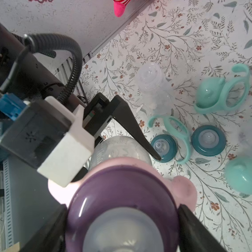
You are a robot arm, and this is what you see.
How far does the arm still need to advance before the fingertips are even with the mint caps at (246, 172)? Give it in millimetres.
143
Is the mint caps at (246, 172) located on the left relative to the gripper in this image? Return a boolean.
false
